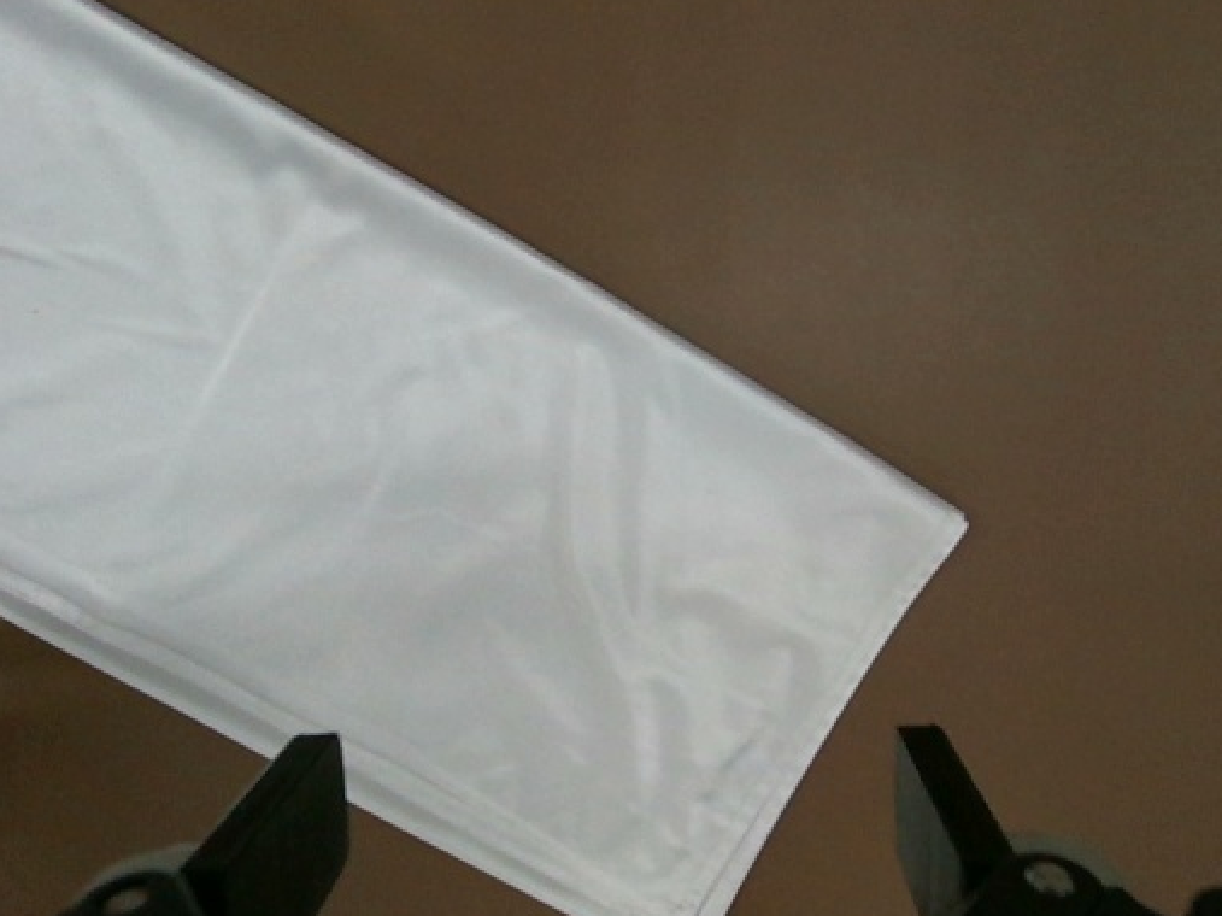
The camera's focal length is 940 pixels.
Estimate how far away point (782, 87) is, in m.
0.581
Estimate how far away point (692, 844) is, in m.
0.600
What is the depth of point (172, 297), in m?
0.564
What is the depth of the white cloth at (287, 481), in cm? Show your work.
Real span ≈ 35.5 cm
Endpoints: (165, 701), (444, 203)
Span in the image = √((444 − 165)² + (701 − 203)²) = 571 px
Depth = focal length × real span / span in the image = 940 × 35.5 / 571 = 58.4 cm
